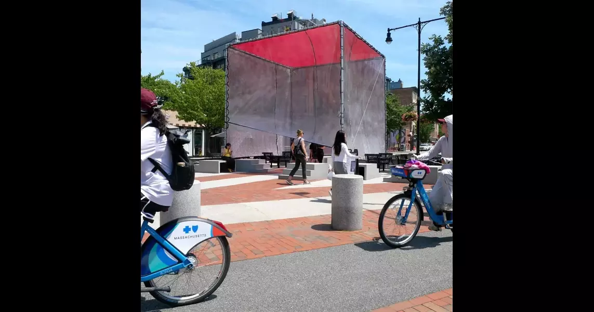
(1) Do you know how wide the black backpack at (179, 164) is?
Solution: 0.36 meters
(2) Work out how far the cyclist wearing helmet at (154, 152) is from the camera's viewpoint.
Solution: 4.47 meters
(3) Where along the depth axis is the black backpack at (179, 164), counting from the camera?
Solution: 4.56 meters
